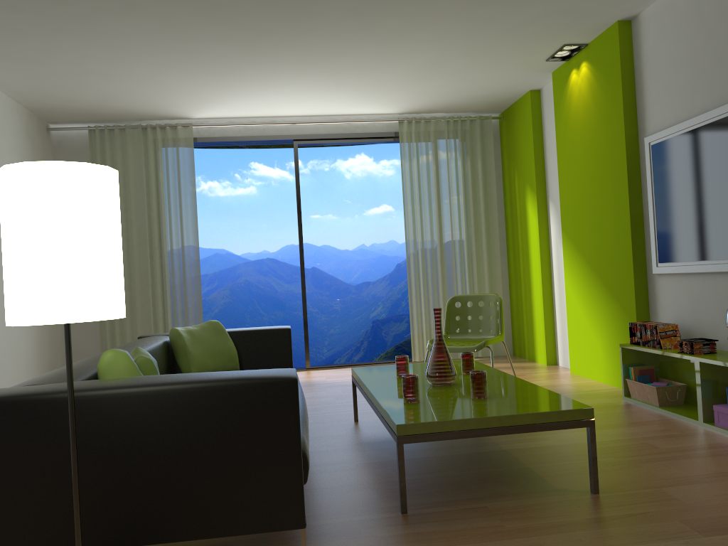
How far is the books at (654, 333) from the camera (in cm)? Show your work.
Opposite edges: (629, 334), (681, 337)
True span ≈ 33.5 cm
Span in pixels = √((681 - 629)² + (337 - 334)²) = 52 px
Focal length ≈ 630 px
Distance = focal length × true span / span in pixels = 630 × 33.5 / 52 = 405.9 cm
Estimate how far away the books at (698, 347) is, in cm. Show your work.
Opposite edges: (678, 346), (716, 346)
True span ≈ 21.8 cm
Span in pixels = 716 - 678 = 38 px
Distance = focal length × true span / span in pixels = 630 × 21.8 / 38 = 361.4 cm
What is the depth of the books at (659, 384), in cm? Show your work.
Opposite edges: (648, 384), (673, 384)
True span ≈ 15.5 cm
Span in pixels = 673 - 648 = 25 px
Distance = focal length × true span / span in pixels = 630 × 15.5 / 25 = 390.6 cm
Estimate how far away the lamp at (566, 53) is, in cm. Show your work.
Opposite edges: (546, 60), (587, 43)
True span ≈ 35.9 cm
Span in pixels = √((587 - 546)² + (60 - 43)²) = 44 px
Distance = focal length × true span / span in pixels = 630 × 35.9 / 44 = 514.0 cm
